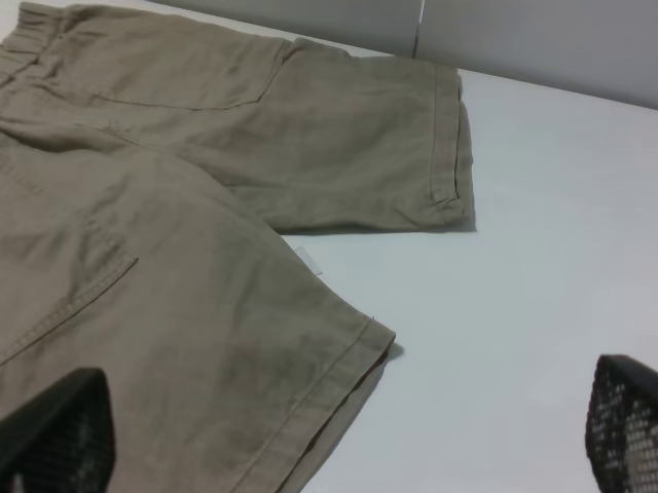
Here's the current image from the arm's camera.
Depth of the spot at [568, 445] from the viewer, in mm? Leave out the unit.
399
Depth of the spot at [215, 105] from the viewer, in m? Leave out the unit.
0.595
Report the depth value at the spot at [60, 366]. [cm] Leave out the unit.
41.2
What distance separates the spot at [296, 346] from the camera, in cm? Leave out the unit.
42.9
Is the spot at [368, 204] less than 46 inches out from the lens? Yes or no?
yes
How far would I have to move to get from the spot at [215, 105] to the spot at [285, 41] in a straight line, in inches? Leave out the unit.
5.0
